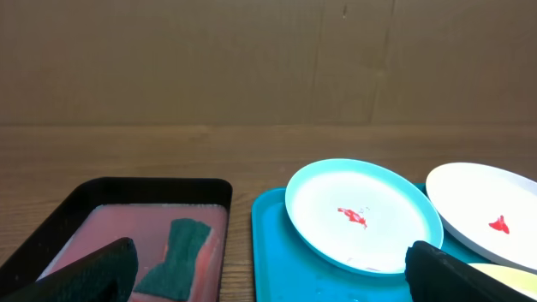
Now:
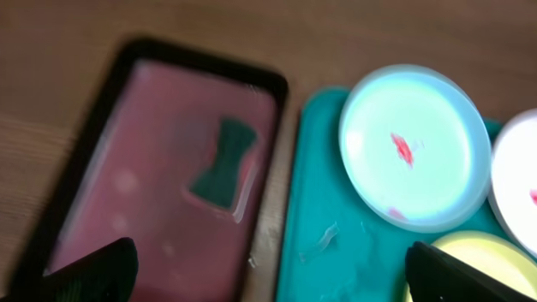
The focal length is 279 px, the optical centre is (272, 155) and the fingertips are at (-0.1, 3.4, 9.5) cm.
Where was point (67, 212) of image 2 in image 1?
out of view
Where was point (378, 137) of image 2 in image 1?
[327, 212]
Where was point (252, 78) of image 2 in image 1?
[202, 199]
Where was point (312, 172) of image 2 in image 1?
[273, 257]
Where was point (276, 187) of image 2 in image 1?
[238, 280]
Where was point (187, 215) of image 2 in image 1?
out of view
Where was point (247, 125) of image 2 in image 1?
[198, 221]
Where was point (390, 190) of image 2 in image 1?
[355, 250]
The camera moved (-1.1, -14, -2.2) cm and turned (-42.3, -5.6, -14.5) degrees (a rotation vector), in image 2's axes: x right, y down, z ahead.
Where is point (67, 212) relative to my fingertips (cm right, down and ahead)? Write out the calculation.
Match in image 1: out of view, so can't triangulate
Depth ≈ 26.7 cm
Right of the camera ≈ -19.9 cm
Down from the camera ≈ 5.6 cm
Offset = (right, down, depth) − fingertips = (-19.9, 5.6, 26.7) − (-0.1, 3.4, 9.5) = (-19.8, 2.2, 17.2) cm
If I closed now, would that point be between the fingertips? no
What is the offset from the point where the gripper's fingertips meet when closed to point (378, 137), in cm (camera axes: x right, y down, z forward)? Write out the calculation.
Match in image 1: (327, 212)
Lens distortion: small
Corrected for the turn = (327, 212) rotated by (42.3, 5.6, 14.5) degrees = (376, 10)
Disparity in y = 10 − 137 = -127 px
Pixels from centre = 10 − 155 = -145 px
Depth = (focal length × move down − pixels from centre × move ahead) ÷ disparity = (279 × (-14) − (-145) × (-2.2)) ÷ (-127) = (-3906 − 319) ÷ (-127) = -4225 ÷ (-127) = 33.3 cm
Right of the camera ≈ 12.8 cm
Down from the camera ≈ -2.1 cm
Offset = (right, down, depth) − fingertips = (12.8, -2.1, 33.3) − (-0.1, 3.4, 9.5) = (12.9, -5.5, 23.8) cm
If I closed now, would that point be between the fingertips? no
